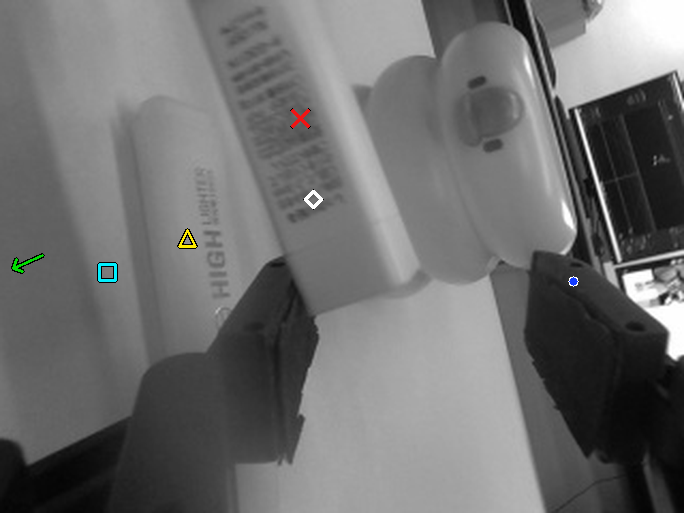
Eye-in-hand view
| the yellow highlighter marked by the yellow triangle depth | 4.9in |
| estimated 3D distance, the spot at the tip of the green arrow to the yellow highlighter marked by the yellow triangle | 1.4in |
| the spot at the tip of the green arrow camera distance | 4.0in |
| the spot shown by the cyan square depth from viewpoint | 4.6in |
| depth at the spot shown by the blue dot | 3.2in |
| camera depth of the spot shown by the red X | 3.1in |
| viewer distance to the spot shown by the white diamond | 3.2in |
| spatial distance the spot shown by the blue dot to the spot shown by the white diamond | 1.9in |
